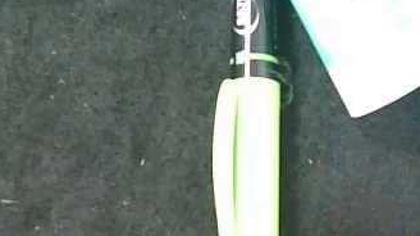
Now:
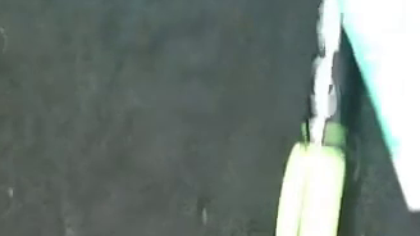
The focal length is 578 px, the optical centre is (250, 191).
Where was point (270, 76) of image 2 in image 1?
[192, 8]
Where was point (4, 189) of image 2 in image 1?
out of view
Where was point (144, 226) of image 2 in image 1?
[81, 185]
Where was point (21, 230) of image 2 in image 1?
out of view
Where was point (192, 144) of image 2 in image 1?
[119, 92]
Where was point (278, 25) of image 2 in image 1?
out of view
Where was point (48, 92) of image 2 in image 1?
out of view
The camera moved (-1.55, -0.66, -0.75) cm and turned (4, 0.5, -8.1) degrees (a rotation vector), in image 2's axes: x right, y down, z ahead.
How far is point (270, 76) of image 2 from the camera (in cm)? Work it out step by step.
Same point in image 1: (192, 8)
Lens distortion: small
With the camera's turn undone = (192, 8) rotated by (-4, -0.5, 8.1) degrees = (211, 45)
Shift in x = 211 − 270 = -59 px
Pixels from centre = 211 − 250 = -39 px
Depth = (focal length × move right − pixels from centre × move ahead) ÷ shift = (578 × (-1.55) − (-39) × (-0.75)) ÷ (-59) = (-895.9 − 29.25) ÷ (-59) = -925.15 ÷ (-59) = 15.7 cm
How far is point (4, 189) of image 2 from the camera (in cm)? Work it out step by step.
Same point in image 1: out of view, so can't triangulate
Estimated depth ≈ 15.4 cm
